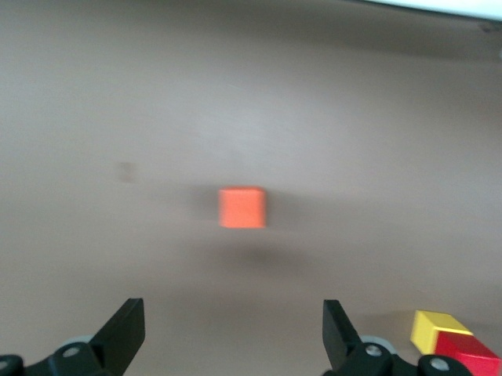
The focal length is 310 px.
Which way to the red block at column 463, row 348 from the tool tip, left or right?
Right

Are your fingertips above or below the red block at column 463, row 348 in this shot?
Above

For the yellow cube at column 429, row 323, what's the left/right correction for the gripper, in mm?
253 millimetres to the right

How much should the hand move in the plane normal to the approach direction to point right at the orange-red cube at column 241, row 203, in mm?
6 millimetres to the left, then 27 millimetres up

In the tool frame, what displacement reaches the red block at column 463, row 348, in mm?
267 millimetres to the right, then 147 millimetres down, then 193 millimetres forward

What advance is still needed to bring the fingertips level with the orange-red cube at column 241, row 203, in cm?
22.9 centimetres

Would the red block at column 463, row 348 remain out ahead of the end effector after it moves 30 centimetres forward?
No

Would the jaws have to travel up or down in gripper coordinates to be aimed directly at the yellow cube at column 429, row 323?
Down

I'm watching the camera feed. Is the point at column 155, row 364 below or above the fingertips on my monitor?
Below

